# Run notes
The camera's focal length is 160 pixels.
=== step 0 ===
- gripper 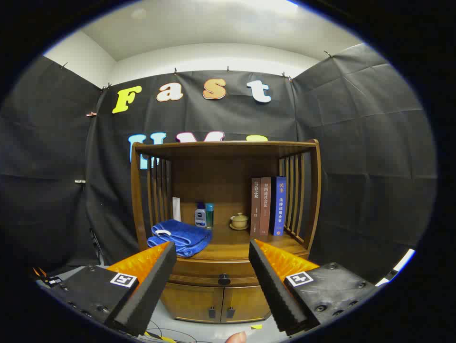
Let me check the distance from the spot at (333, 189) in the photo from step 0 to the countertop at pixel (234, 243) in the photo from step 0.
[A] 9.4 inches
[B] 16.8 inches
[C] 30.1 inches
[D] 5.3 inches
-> [C]
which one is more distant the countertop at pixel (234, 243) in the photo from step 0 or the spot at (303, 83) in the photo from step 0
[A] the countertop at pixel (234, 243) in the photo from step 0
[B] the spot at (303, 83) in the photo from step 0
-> [B]
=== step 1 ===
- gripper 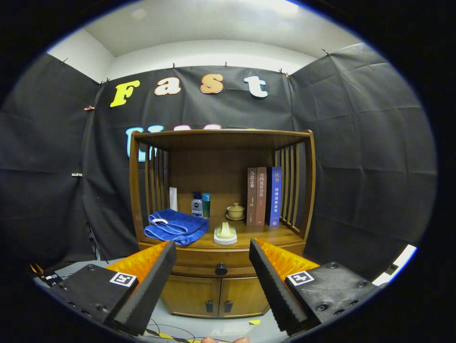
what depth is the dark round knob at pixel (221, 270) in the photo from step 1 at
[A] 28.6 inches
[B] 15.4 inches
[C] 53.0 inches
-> [B]
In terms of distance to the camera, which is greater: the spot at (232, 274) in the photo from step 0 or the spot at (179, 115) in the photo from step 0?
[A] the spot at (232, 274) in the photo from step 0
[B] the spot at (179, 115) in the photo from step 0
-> [B]
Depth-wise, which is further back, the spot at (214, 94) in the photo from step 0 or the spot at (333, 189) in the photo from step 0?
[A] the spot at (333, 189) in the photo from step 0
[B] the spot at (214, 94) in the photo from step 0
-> [B]
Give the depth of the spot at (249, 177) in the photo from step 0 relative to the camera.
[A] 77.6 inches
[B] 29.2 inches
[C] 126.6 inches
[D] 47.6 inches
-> [B]
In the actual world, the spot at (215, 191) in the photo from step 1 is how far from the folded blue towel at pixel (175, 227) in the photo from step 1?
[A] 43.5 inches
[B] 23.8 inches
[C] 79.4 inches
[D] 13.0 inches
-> [D]
